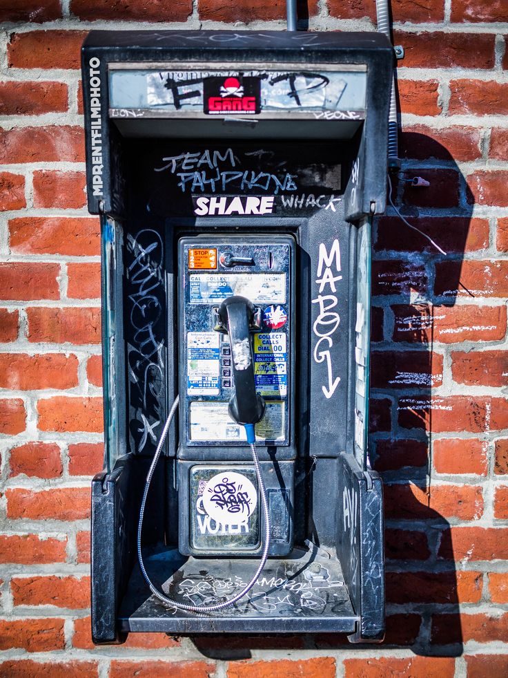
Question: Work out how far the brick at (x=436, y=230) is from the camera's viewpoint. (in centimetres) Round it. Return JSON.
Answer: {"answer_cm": 151}

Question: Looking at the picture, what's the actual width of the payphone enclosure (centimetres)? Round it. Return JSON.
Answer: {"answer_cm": 43}

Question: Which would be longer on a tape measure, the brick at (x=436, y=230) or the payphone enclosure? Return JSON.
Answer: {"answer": "payphone enclosure"}

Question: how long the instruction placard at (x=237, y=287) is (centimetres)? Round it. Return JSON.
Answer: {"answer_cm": 15}

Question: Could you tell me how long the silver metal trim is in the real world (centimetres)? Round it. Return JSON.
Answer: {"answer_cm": 37}

